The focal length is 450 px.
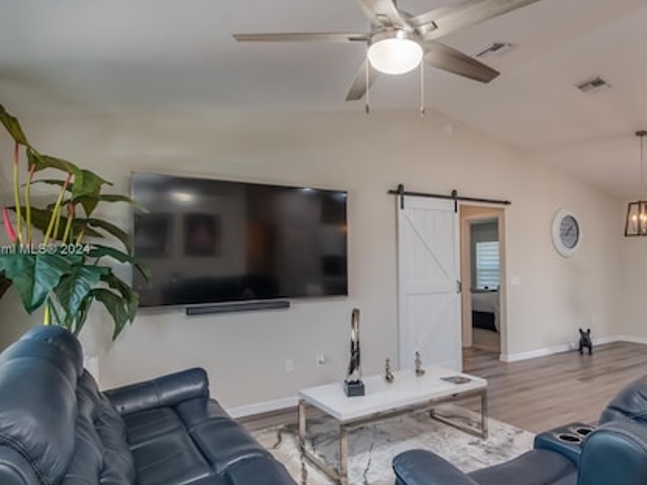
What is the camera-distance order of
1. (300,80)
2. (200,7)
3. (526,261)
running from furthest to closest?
(526,261) > (300,80) > (200,7)

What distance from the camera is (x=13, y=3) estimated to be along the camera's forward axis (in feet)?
7.41

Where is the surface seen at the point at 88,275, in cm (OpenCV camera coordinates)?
(-132, 19, 283)

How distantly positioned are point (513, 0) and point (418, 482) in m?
1.88

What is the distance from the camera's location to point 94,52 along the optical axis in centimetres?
279

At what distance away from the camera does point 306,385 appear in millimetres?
4447

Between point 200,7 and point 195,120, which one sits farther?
point 195,120

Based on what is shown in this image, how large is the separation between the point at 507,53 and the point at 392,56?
2051mm

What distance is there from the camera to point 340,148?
4.70 m

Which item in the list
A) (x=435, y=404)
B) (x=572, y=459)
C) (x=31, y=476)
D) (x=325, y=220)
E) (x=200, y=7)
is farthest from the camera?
(x=325, y=220)

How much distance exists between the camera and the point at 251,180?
170 inches

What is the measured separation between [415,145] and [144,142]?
2.78 m

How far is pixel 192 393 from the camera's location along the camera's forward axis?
295cm

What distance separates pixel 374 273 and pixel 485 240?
423 centimetres

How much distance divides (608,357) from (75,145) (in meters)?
6.47

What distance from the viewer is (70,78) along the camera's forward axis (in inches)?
122

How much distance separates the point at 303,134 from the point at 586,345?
4965mm

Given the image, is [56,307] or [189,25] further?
[56,307]

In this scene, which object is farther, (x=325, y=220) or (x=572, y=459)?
(x=325, y=220)

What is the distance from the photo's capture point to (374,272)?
15.9 ft

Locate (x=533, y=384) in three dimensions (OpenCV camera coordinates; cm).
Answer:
(230, 154, 460)

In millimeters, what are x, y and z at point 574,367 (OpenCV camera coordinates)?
(3166, 1572, 5253)

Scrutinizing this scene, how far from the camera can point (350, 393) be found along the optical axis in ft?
9.99
